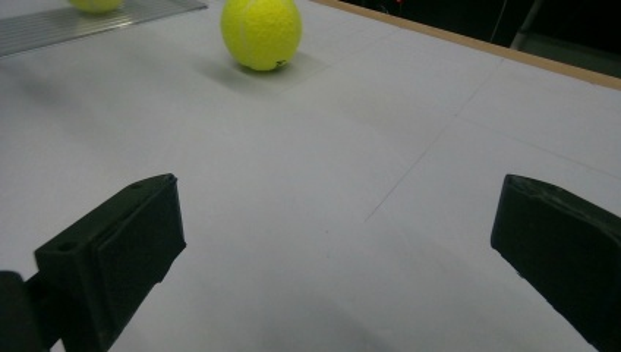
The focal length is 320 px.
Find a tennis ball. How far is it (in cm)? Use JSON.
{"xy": [259, 22], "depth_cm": 23.3}
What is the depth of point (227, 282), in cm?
13.4
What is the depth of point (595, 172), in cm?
20.1
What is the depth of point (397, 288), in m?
0.14
